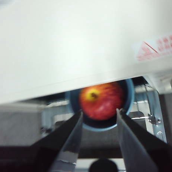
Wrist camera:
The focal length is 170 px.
How far ahead of your fingertips is the streaked apple seen at <101, 99>, counting only the way the gripper faces in cm?

Approximately 11.7 cm

If I wanted my jaws lined up with the streaked apple seen at <101, 99>, how far would I slide sideways in cm?

0.1 cm to the right

